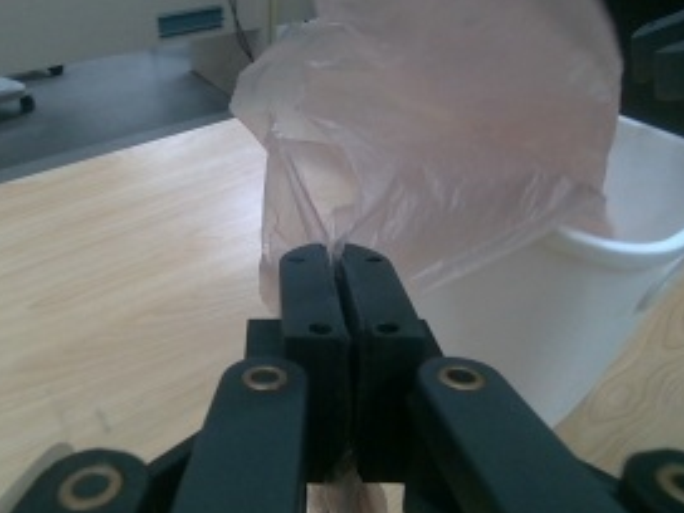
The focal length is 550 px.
**Question:** How far away from the viewer does the bin seen at x=647, y=209 sit (cm)?
**Answer:** 31.3

**Question:** depth of pixel x=340, y=96
Answer in cm.
**Answer:** 14.5

**Question:** Taking depth into account, what's the distance between the bin seen at x=647, y=209 and the bag seen at x=443, y=109 (cm)?
**Answer:** 20.9

**Question:** Guess how far the bag seen at x=443, y=109 is from the lens. Answer in cm.
**Answer:** 15.5

**Question:** What distance is there between pixel x=149, y=36 and pixel x=18, y=265 (cm)?
**Answer:** 132.3

**Question:** Pixel x=612, y=340 is how far from pixel x=340, y=96 (cm)?
**Answer:** 20.1

**Question:** In this picture, how far from the camera is pixel x=149, y=36 (cm)?
**Answer:** 151.3

**Question:** Give the 3D distance separating pixel x=212, y=267 and pixel x=21, y=466. Answer in cm.
**Answer:** 19.1

